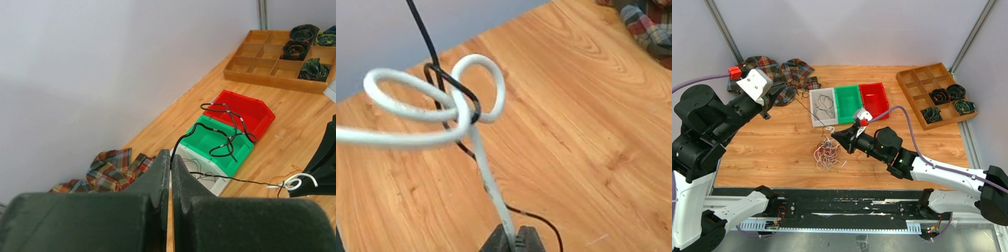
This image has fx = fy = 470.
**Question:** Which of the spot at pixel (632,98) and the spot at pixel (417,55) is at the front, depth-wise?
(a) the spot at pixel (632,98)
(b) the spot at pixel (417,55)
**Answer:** (a) the spot at pixel (632,98)

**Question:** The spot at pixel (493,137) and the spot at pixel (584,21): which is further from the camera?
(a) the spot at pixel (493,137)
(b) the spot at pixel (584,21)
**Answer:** (b) the spot at pixel (584,21)

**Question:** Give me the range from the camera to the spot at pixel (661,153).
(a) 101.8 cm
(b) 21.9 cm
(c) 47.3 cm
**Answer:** (c) 47.3 cm

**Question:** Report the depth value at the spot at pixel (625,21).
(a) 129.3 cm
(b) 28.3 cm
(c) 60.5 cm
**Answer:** (c) 60.5 cm

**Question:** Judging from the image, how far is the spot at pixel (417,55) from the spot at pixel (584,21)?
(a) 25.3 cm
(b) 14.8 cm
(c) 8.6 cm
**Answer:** (a) 25.3 cm

